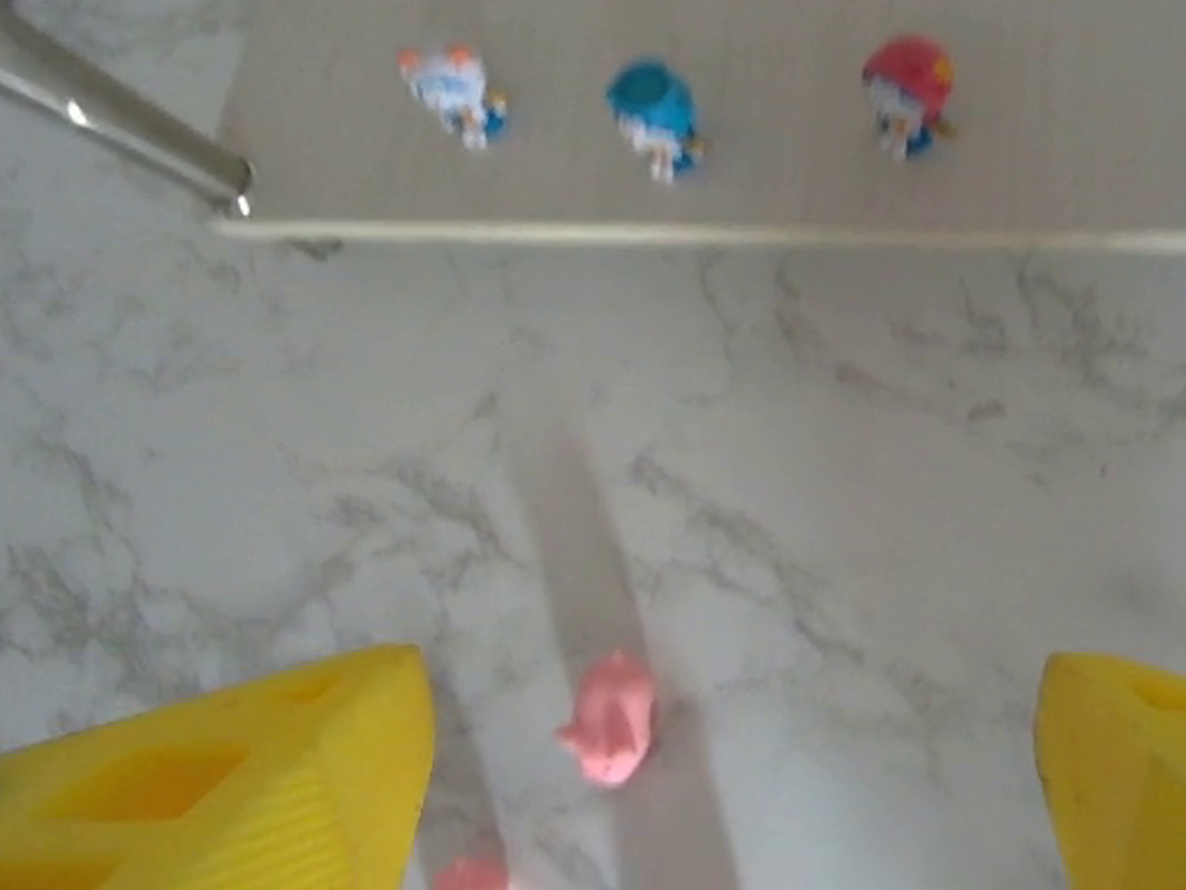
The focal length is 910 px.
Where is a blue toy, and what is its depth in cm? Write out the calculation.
Pixel: (648, 95)
Endpoints: (627, 138), (689, 97)
Apparent span = √((689 - 627)² + (138 - 97)²) = 74 px
True span ≈ 2.7 cm
Distance from the camera = focal length · true span / apparent span = 910 · 2.7 / 74 = 33.2 cm
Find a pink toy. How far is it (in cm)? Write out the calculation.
Pixel: (606, 731)
Endpoints: (576, 702), (650, 736)
Apparent span = √((650 - 576)² + (736 - 702)²) = 81 px
True span ≈ 3.1 cm
Distance from the camera = focal length · true span / apparent span = 910 · 3.1 / 81 = 34.8 cm
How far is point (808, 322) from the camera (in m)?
0.391
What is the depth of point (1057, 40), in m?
0.325
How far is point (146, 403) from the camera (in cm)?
48.6
